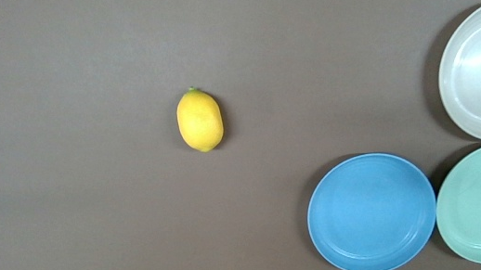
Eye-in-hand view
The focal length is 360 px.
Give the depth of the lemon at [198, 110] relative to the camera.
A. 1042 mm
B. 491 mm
B.
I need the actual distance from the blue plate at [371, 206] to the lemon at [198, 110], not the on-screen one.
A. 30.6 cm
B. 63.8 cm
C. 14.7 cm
A.
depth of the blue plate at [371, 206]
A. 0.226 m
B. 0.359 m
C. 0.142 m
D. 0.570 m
D.
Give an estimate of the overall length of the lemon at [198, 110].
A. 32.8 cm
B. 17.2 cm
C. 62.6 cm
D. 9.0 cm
D.
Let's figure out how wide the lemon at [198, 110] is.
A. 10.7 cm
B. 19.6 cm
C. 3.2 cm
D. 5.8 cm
D.
